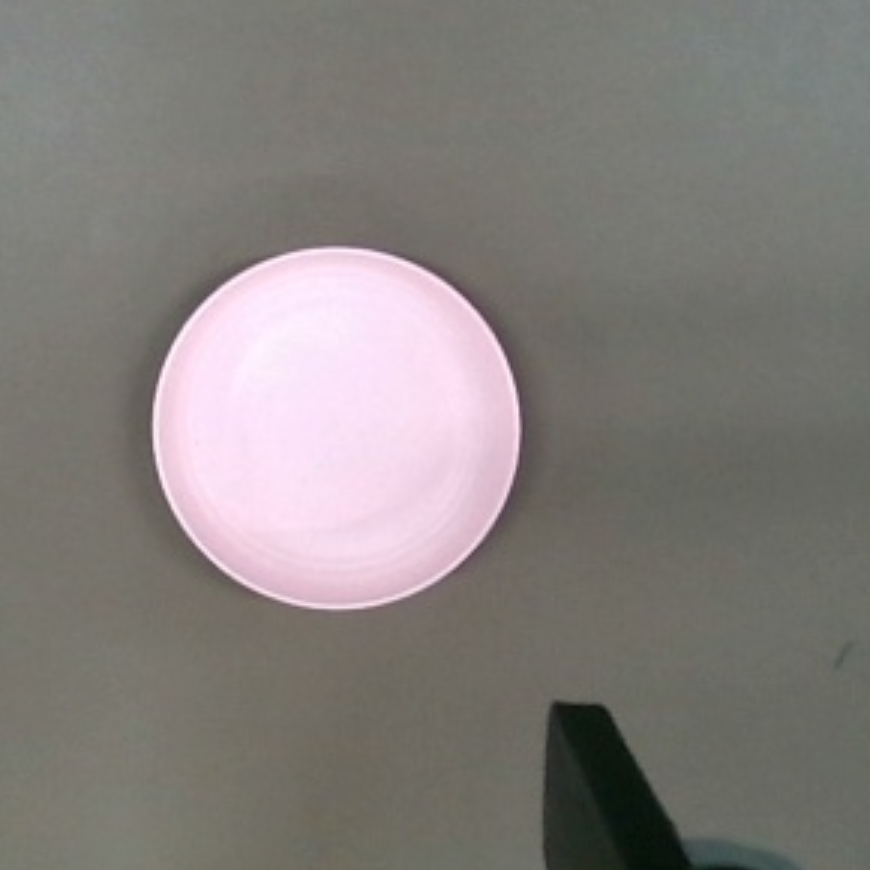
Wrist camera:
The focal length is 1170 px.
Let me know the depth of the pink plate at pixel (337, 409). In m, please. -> ~0.658 metres
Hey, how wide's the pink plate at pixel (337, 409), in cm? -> ~20.1 centimetres
